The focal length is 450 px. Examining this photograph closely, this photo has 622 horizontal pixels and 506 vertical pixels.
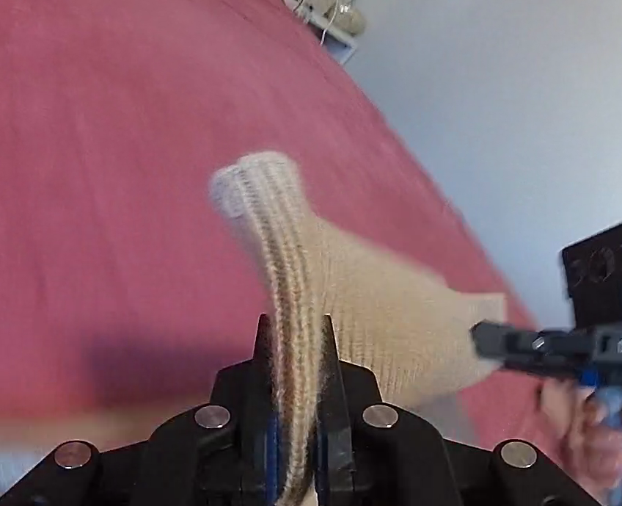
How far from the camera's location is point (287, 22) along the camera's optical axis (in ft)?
3.338

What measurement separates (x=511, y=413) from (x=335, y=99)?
2.021 ft

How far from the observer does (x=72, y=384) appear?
0.599 feet

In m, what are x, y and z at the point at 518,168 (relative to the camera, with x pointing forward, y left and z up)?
(1.579, -0.797, 0.304)

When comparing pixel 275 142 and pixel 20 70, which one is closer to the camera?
pixel 20 70

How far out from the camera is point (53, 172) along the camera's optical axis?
0.251 metres

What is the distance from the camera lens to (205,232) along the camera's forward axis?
319mm

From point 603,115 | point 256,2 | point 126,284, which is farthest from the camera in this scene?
point 603,115

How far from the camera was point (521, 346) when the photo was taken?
0.224 m

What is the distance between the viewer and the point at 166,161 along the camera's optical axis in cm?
33.9

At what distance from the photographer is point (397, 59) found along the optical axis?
1887 mm

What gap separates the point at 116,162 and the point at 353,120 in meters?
0.581

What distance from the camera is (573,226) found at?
4.788 ft

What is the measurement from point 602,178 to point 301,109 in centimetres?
130.6

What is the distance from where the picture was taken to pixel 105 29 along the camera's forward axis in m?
0.401

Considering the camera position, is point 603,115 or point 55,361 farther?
point 603,115

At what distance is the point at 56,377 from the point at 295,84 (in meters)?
0.634

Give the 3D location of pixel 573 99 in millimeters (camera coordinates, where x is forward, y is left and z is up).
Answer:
(1425, -997, 546)

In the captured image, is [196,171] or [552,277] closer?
[196,171]

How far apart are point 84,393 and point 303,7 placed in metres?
1.823

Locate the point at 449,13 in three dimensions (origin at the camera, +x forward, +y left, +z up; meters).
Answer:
(1.709, -0.619, 1.023)

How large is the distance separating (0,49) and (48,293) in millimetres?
223

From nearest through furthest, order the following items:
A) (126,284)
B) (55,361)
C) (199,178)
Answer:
1. (55,361)
2. (126,284)
3. (199,178)
